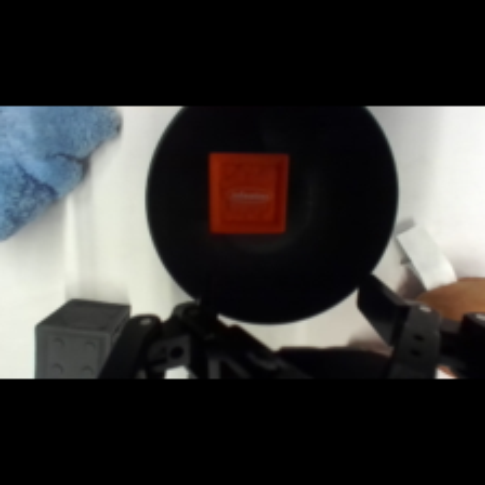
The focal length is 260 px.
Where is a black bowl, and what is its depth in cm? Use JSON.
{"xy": [343, 202], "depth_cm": 23.0}
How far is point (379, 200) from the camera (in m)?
0.20
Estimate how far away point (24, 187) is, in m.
0.18
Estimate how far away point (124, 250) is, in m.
0.24
